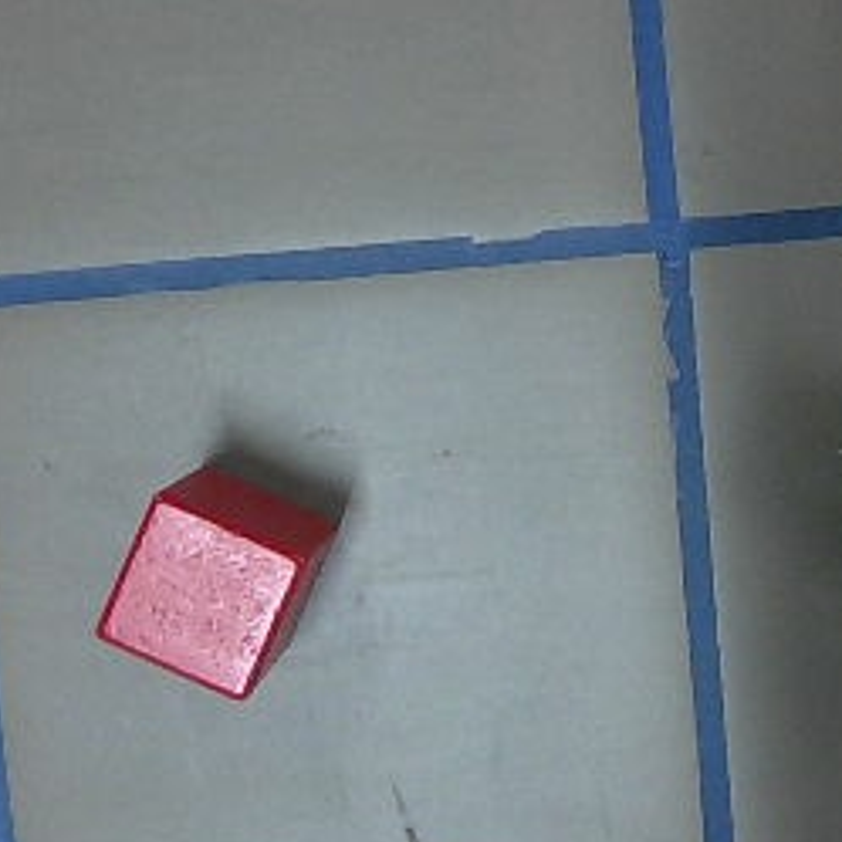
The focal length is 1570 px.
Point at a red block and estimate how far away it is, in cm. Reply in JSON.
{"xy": [221, 569], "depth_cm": 46.3}
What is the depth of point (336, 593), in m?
0.52
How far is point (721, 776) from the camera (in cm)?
52.0
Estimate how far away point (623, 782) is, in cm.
52.1
